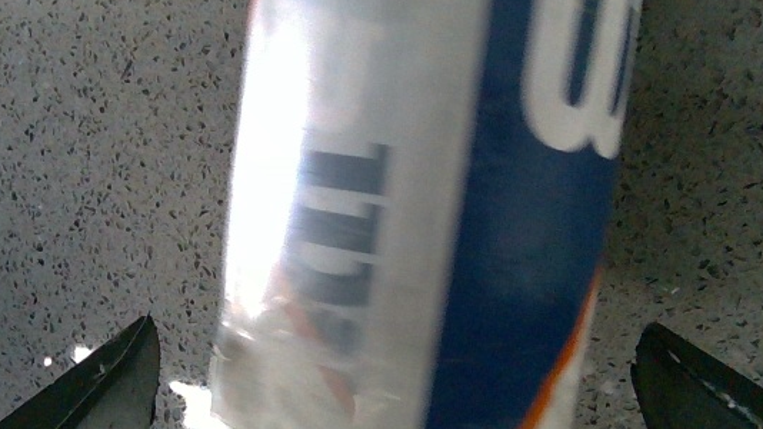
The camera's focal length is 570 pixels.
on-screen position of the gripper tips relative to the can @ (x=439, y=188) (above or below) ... below
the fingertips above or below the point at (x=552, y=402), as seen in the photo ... above
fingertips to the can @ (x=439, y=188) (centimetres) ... 3.6
